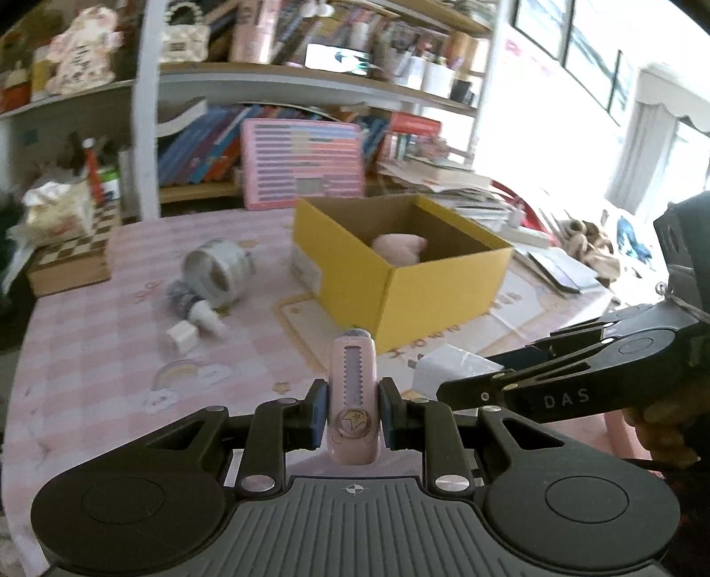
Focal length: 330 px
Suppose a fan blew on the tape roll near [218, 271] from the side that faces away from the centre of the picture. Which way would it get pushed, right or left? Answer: right
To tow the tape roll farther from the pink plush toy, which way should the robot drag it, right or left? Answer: left
